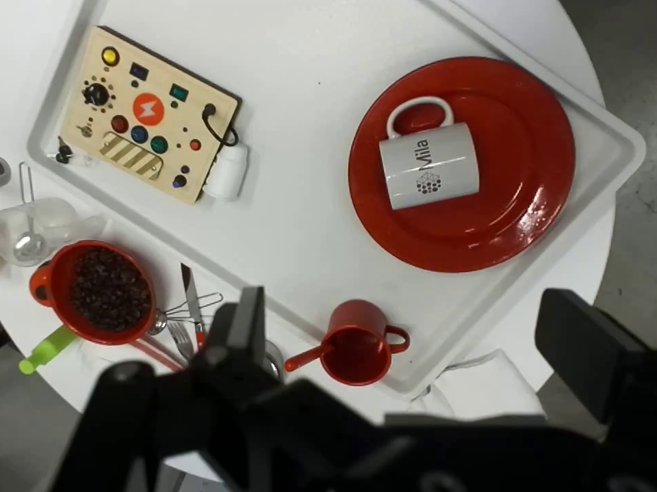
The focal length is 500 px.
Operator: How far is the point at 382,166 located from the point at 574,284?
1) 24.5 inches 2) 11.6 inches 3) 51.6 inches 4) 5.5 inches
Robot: 2
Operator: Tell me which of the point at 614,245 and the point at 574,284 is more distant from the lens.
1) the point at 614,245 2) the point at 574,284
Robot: 1
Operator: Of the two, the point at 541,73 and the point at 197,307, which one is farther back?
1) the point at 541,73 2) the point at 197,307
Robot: 2
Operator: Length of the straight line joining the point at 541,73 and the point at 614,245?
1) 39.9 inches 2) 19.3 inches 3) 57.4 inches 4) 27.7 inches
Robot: 1
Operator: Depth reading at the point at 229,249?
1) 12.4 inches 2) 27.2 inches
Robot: 2
